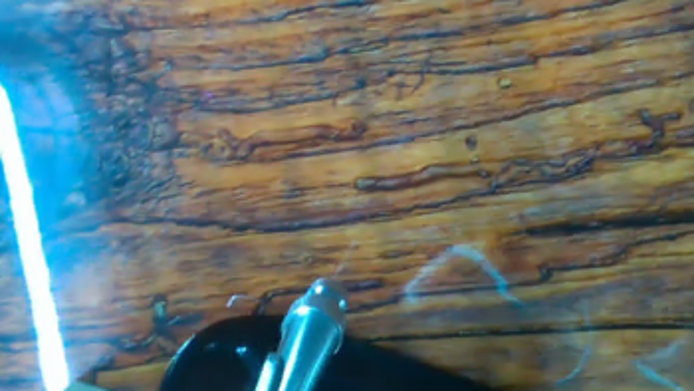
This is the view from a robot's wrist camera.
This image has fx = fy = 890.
Query: What's the distance from my viewpoint to pixel (314, 378)? Tell me briefly.
Result: The z-distance from the camera to pixel (314, 378) is 30.8 cm.
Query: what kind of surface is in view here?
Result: it's a brown wooden surface with dark, wavy grain lines and cracks.
Query: What depth does the camera see pixel (669, 290) at? Tell me briefly.
Result: Pixel (669, 290) has a depth from the camera of 43.0 cm.
Query: Which sits further from the lens, pixel (80, 20) or the chrome lever seen at (292, 350)? Answer in a sentence.
Result: Comparing pixel (80, 20) and the chrome lever seen at (292, 350), the more distant object is pixel (80, 20).
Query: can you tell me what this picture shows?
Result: a close view of rough wood grain, with a shiny silver metal part and a dark rounded shape at the bottom, and a bright white strip with a blue glow on the left.
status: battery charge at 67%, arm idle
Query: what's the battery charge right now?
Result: 67%
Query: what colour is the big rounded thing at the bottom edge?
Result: it's black.
Query: Determine the distance from pixel (312, 251) to the chrome lever seen at (292, 350). Answer in a sentence.
Result: The segment joining pixel (312, 251) and the chrome lever seen at (292, 350) has a length of 13.9 cm.
